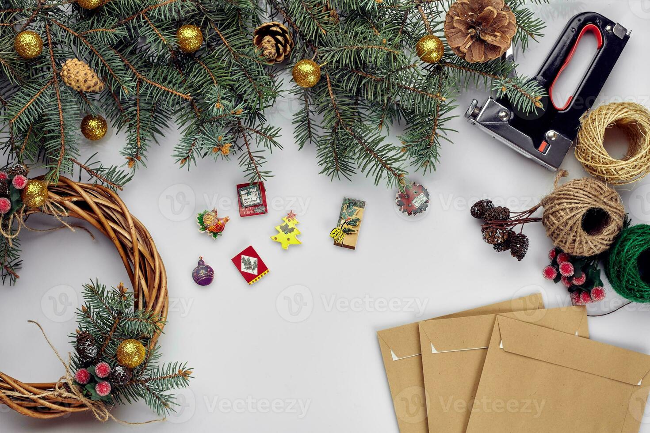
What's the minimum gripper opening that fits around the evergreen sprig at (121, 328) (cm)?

roughly 10.1 centimeters

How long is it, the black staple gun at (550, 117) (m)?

I'd guess 0.175 meters.

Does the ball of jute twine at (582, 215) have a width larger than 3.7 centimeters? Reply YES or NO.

YES.

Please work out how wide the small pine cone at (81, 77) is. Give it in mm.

My estimate is 27 millimeters.

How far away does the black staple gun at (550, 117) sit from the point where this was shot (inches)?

It's 28.4 inches away.

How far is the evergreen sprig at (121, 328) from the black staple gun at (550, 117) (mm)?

Straight line: 499 millimeters.

